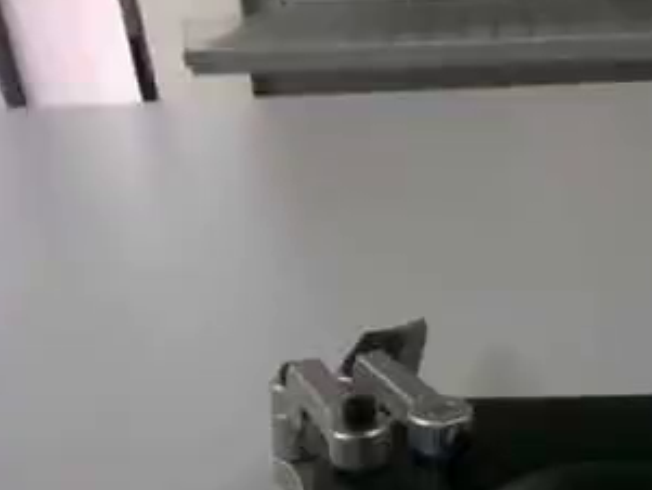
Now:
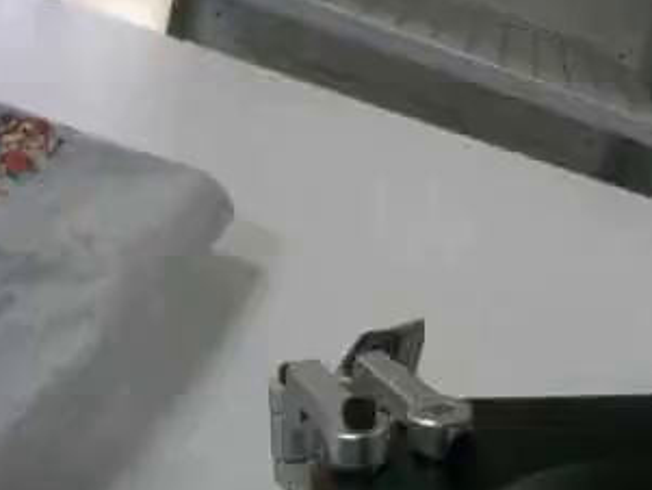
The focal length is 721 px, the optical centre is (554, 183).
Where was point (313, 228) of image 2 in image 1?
[476, 190]
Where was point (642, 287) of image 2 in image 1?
out of view
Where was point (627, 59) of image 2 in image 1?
out of view
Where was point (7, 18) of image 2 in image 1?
[148, 126]
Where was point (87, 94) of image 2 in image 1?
[239, 156]
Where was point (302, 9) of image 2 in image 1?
[371, 56]
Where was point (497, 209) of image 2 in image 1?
[629, 128]
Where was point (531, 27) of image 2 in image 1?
out of view
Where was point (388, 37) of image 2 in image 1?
[456, 50]
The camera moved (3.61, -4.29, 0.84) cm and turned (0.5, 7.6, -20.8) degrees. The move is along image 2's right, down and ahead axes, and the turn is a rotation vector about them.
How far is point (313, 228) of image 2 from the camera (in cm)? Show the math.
Match in image 1: (476, 190)
Lens distortion: small
Without the rotation = (476, 190) rotated by (-0.5, -7.6, 20.8) degrees = (381, 150)
Disparity in y = 150 − 228 = -78 px
Pixels from centre = 150 − 183 = -33 px
Depth = (focal length × move down − pixels from centre × move ahead) / disparity = (721 × (-4.29) − (-33) × 0.84) / (-78) = (-3093.09 − (-27.72)) / (-78) = -3065.37 / (-78) = 39.3 cm
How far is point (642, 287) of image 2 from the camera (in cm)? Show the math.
Match in image 1: out of view, so can't triangulate
Depth ≈ 47.5 cm
